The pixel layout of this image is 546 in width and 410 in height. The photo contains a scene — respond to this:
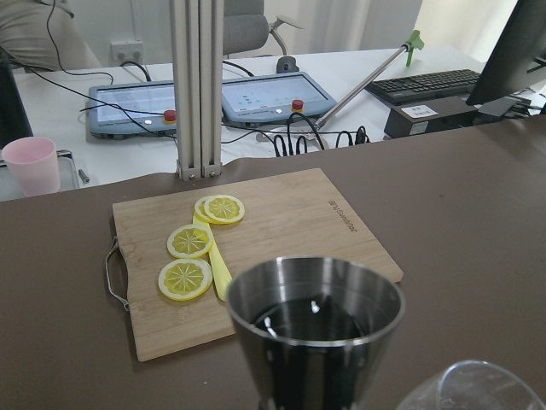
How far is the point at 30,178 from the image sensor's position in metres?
0.619

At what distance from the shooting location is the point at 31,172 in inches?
24.08

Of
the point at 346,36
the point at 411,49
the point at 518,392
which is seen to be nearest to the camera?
the point at 518,392

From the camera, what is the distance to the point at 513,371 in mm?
436

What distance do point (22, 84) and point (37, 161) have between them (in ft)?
1.900

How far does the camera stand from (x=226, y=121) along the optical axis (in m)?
0.956

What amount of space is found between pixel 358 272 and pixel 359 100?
3.244ft

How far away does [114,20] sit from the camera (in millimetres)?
2179

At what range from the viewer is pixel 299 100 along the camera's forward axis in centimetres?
100.1

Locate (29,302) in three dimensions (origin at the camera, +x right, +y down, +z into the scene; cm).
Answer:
(-27.5, 10.7, 44.5)

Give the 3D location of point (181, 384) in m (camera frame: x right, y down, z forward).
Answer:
(-0.091, 0.176, 0.393)

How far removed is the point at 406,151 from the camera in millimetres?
760

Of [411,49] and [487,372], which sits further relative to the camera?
[411,49]

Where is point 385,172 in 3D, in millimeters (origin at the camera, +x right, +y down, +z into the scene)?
(197, -60, 700)

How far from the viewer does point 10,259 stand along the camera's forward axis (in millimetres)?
486

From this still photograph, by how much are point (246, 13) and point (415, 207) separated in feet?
5.742

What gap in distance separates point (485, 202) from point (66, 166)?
76.0 cm

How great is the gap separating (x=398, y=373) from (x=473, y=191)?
0.392 metres

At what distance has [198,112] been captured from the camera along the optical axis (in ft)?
1.829

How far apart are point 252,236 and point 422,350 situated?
0.809 feet

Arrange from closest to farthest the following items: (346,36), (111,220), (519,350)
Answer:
(519,350)
(111,220)
(346,36)

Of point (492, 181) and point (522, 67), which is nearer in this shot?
point (492, 181)
